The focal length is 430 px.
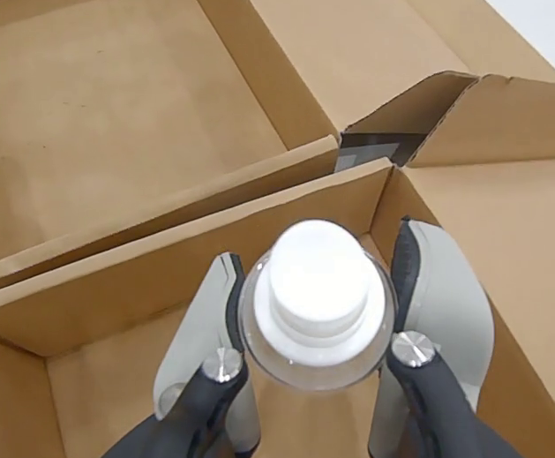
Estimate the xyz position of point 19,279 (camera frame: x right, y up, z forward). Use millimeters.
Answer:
(-117, -24, 202)

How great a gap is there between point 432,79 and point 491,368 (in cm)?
14.7

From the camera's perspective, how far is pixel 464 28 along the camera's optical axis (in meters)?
0.392

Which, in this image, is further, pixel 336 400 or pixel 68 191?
pixel 68 191

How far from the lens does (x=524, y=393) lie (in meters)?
0.175

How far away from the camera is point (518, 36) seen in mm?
375

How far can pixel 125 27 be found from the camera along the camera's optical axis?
374mm

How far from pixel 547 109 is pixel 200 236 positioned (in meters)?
0.220

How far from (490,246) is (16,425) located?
9.26 inches

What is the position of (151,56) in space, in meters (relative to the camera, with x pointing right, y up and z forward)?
(-0.102, 0.136, 0.357)

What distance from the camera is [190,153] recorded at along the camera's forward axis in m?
0.309

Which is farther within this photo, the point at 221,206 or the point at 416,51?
the point at 416,51

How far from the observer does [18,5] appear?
391mm

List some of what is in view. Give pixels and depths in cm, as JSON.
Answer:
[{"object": "white stepped plastic cap", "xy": [315, 302], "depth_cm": 9.2}]

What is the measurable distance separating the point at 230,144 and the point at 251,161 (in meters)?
0.022

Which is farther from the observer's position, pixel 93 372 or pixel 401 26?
pixel 401 26

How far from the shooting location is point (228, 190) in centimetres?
21.7

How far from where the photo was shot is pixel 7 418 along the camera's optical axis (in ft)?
0.611
